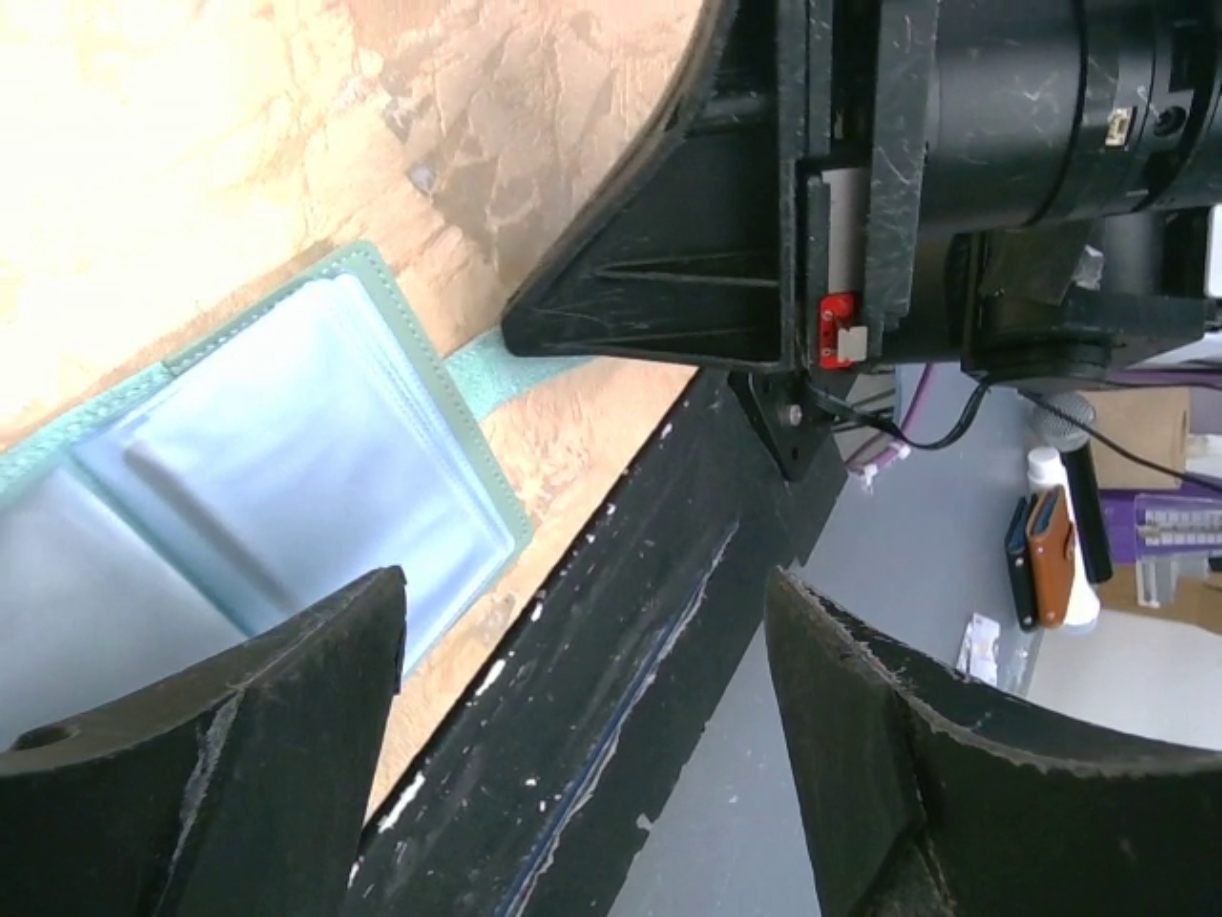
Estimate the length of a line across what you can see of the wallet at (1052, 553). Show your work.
Actual span: about 12.4 cm
Endpoints: (1052, 490), (1052, 627)
Apparent span = 627 - 490 = 137 px
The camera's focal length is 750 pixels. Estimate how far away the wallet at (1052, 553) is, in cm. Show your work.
Depth = focal length * actual span / apparent span = 750 * 12.4 / 137 = 67.9 cm
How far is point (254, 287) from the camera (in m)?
0.17
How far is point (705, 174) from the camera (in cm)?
17.0
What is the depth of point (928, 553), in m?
0.51
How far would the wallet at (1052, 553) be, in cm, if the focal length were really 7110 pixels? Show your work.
Depth = focal length * actual span / apparent span = 7110 * 12.4 / 137 = 643.5 cm
